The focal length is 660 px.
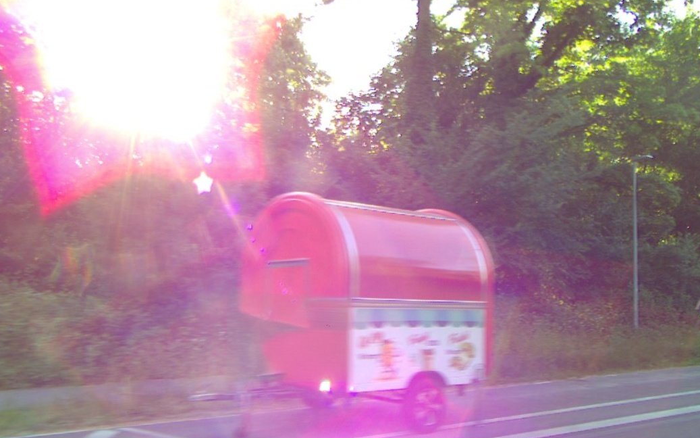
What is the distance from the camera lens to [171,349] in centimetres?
1180

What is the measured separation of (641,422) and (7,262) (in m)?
21.3

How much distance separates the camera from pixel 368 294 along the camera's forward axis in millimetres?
6656

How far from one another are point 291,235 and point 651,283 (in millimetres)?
20611

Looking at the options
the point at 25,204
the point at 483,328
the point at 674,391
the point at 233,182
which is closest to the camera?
the point at 483,328

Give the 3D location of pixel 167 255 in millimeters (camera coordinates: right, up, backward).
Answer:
(-3574, -678, -12689)

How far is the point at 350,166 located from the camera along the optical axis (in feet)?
59.6

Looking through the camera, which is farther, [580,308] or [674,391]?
[580,308]

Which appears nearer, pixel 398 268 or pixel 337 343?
pixel 337 343

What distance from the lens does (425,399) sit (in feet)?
23.0

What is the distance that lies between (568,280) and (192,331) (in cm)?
1938

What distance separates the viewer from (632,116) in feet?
68.8

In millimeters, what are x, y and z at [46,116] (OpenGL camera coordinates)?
(-14551, 4730, -30822)

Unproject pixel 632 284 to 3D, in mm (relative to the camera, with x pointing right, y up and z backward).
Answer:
(8559, -1951, -21369)

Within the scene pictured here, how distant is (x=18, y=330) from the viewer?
10647 mm

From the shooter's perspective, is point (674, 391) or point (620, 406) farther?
point (674, 391)

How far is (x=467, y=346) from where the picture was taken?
7484 millimetres

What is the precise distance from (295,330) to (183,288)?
6.34 metres

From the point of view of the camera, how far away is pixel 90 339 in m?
11.2

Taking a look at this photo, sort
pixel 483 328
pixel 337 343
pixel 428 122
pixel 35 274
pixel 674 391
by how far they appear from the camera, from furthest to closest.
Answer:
pixel 35 274 → pixel 428 122 → pixel 674 391 → pixel 483 328 → pixel 337 343

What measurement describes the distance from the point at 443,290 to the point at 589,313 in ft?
48.7

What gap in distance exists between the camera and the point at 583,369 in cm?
1231

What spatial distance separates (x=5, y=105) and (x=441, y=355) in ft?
65.1
